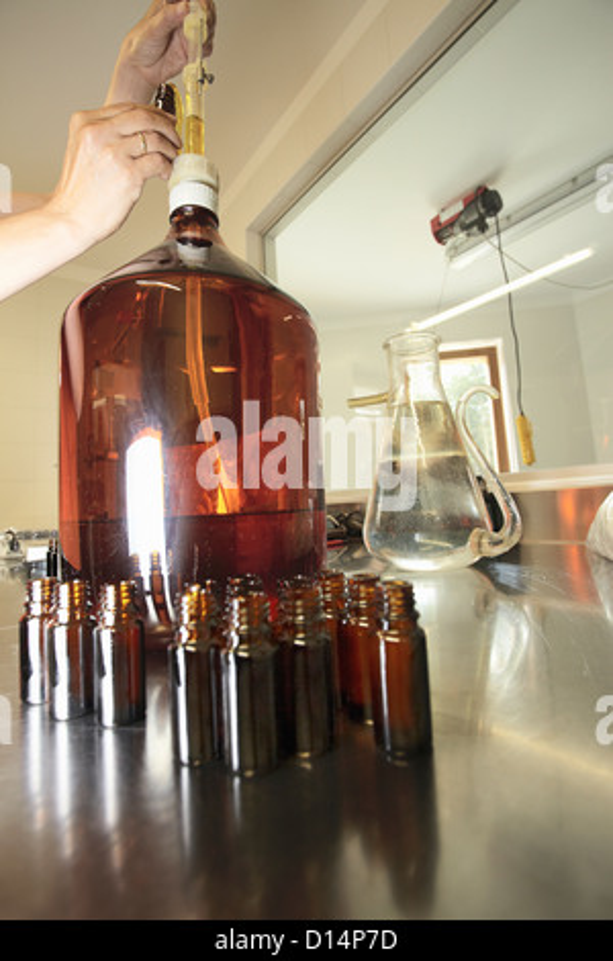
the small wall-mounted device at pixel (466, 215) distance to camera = 251.2 cm
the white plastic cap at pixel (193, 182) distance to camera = 59.5 cm
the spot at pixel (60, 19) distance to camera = 194.1 cm
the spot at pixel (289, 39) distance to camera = 201.7 cm
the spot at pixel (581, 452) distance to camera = 268.9 cm
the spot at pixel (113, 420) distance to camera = 55.5 cm
